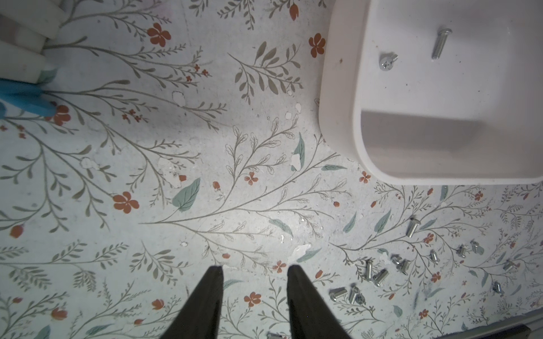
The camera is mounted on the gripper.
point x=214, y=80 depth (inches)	6.1
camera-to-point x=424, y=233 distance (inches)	9.8
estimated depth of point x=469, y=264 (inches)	11.2
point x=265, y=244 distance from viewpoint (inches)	7.9
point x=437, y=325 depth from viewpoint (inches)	12.1
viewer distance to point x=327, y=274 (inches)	9.0
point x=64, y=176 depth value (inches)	5.8
